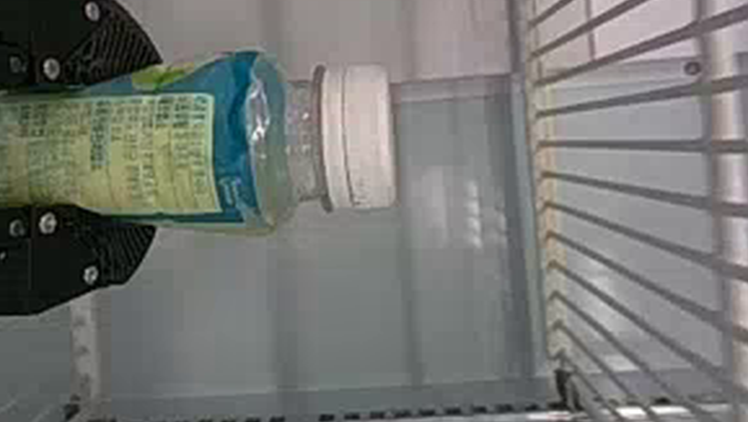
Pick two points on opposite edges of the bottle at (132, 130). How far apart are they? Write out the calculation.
Physical span ≈ 3.9 cm
Edge pixels: (132, 73), (132, 221)
Apparent span = 221 − 73 = 148 px
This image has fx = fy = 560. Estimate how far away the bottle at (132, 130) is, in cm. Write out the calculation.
Distance = focal length × physical span ÷ apparent span = 560 × 3.9 ÷ 148 = 14.8 cm
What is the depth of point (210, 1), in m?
0.341
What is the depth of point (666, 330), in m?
0.344
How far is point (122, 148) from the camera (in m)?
0.138
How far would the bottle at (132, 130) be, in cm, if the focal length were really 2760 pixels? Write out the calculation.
Distance = focal length × physical span ÷ apparent span = 2760 × 3.9 ÷ 148 = 72.7 cm
